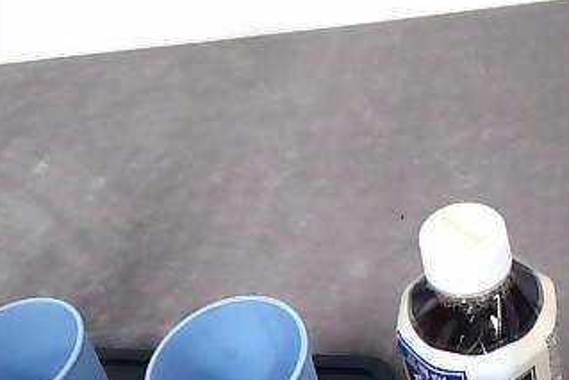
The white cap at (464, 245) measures 2.9 centimetres across.
